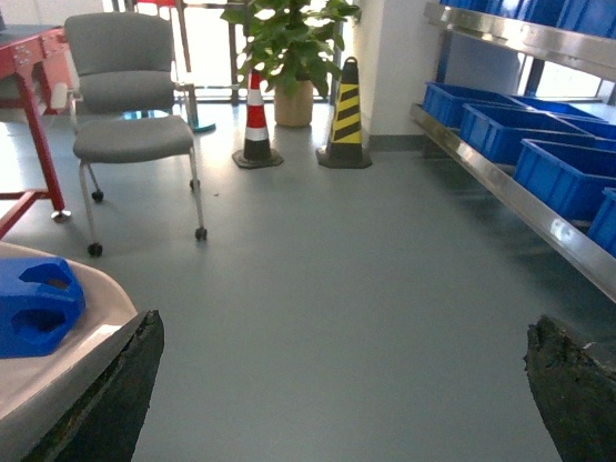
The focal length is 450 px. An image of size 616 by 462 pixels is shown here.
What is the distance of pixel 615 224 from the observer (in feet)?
4.491

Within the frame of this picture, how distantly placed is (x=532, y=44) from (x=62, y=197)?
7.503 feet

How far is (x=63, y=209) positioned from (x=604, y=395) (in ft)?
7.955

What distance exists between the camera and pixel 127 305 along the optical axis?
29.5 centimetres

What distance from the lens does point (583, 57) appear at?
4.475 feet

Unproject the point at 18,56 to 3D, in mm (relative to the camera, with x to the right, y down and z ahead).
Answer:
(-1168, -707, 1746)

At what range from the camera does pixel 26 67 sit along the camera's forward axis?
1803mm

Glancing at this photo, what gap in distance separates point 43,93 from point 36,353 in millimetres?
2168

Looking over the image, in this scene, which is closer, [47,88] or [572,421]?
[572,421]

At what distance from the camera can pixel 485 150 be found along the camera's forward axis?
2029 mm

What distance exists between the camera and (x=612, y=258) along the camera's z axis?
134.4 cm

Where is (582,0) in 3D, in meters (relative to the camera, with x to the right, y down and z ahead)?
(0.917, -0.773, 1.468)

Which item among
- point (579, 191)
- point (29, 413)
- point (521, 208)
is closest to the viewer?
point (29, 413)

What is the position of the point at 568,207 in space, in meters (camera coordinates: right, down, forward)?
(0.902, -0.083, 1.527)

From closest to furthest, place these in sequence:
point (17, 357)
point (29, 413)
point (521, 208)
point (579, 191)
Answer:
point (29, 413), point (17, 357), point (579, 191), point (521, 208)

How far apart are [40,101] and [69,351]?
2136 millimetres

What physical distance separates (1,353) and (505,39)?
2000 mm

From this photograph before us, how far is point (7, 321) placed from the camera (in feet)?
0.821

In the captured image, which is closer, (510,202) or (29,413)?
(29,413)

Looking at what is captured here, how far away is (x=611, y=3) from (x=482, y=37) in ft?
2.123

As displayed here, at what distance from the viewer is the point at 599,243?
143.1 cm

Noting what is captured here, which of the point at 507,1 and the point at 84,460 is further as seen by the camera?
the point at 507,1

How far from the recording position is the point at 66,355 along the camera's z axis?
26.3cm
